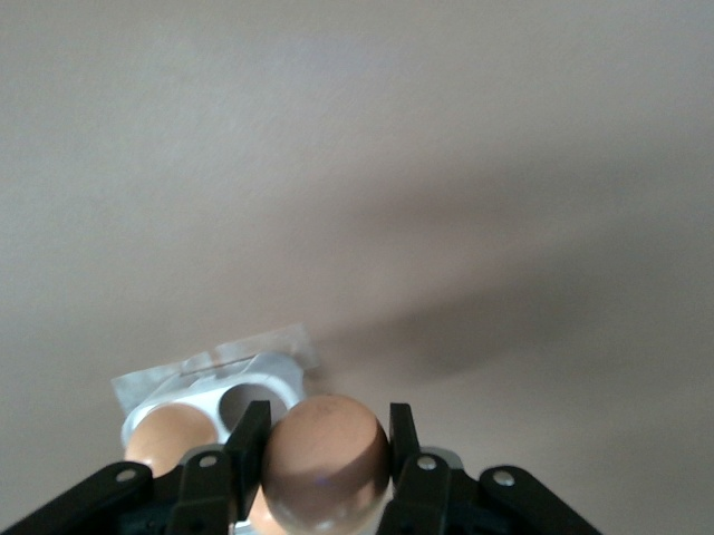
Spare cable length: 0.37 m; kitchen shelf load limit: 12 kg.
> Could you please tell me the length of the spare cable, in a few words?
0.37 m
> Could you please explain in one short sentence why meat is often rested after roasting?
Resting helps the meat keep more of its juices when it is cut.
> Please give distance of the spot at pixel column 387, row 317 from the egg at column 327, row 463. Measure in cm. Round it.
I get 14 cm.
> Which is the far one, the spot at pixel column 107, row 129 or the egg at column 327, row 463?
The spot at pixel column 107, row 129 lies farther out.
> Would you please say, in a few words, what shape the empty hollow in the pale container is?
Roughly round
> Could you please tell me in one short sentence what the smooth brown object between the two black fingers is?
It is a brown egg.
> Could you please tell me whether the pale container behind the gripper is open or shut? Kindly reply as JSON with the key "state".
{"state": "open"}
